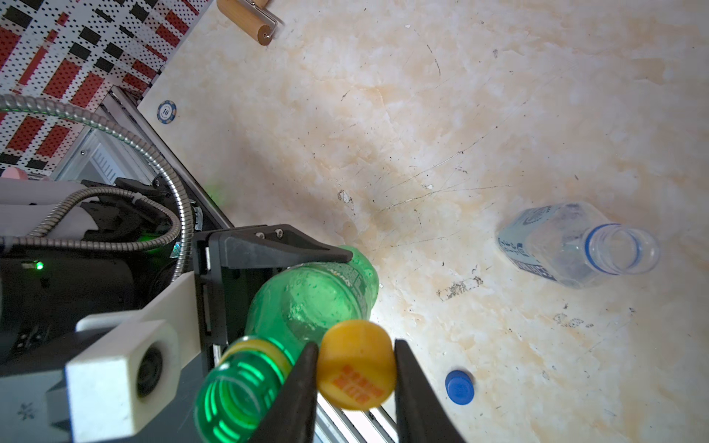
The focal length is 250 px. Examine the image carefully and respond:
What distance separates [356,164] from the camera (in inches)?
14.21

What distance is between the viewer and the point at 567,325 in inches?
11.39

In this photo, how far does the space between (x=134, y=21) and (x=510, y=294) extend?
2.408 feet

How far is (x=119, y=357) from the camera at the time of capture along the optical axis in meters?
0.090

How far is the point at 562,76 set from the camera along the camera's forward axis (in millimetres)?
310

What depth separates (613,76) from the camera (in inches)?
11.71

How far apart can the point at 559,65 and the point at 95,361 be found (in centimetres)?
47.1

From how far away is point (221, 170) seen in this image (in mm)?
413

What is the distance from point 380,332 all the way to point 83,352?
4.44 inches

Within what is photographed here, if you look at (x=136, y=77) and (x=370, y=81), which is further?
(x=136, y=77)

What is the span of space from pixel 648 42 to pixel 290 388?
0.488m

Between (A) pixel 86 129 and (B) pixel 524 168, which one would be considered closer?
(B) pixel 524 168

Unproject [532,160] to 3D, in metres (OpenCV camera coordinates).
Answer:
(0.219, -0.067, 0.310)

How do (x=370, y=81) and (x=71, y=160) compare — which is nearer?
(x=370, y=81)

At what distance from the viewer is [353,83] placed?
0.371 meters

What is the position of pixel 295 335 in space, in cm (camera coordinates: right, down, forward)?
(-2.7, 4.8, 10.9)

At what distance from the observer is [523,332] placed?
0.299 meters
